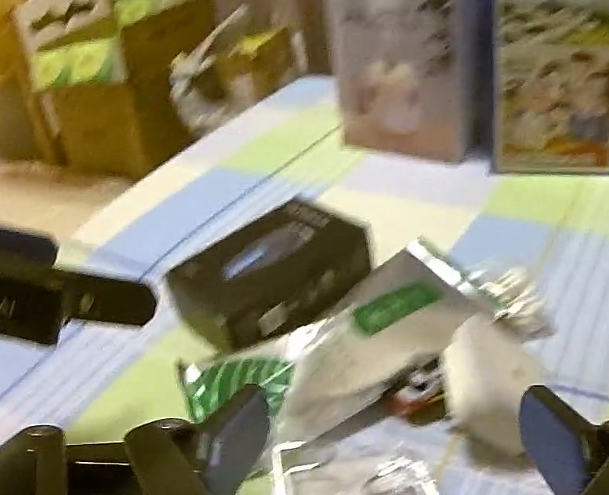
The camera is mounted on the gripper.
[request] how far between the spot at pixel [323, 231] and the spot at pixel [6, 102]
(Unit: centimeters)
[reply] around 145.7 cm
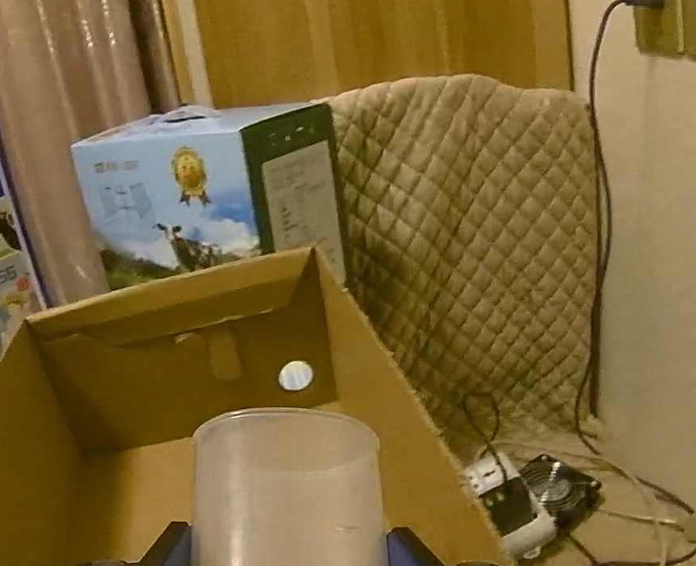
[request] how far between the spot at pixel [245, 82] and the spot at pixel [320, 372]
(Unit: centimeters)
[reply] around 40.2 cm
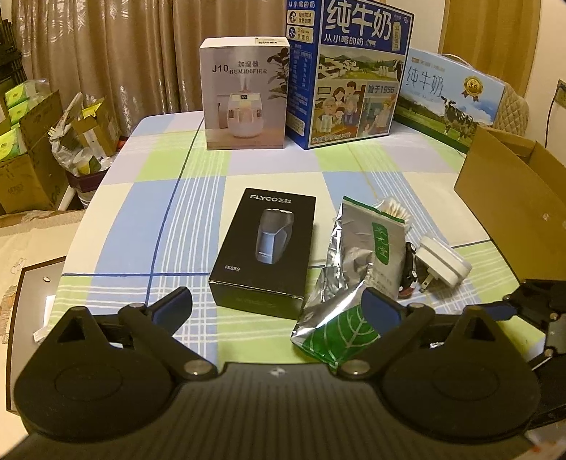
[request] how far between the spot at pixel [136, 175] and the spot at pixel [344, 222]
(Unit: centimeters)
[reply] around 32.3 cm
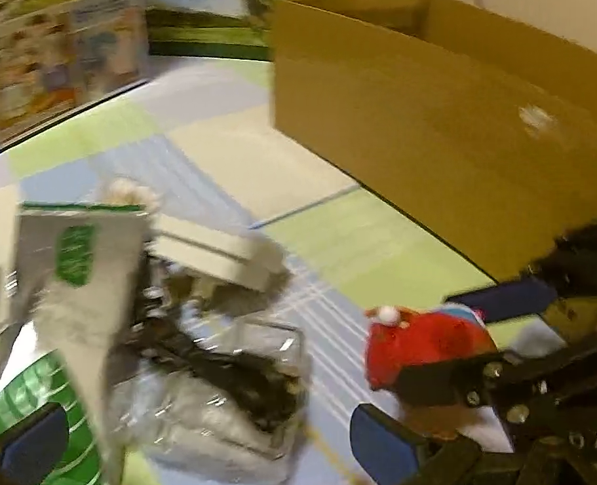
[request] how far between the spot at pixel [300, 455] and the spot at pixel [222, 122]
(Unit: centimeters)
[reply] around 34.8 cm
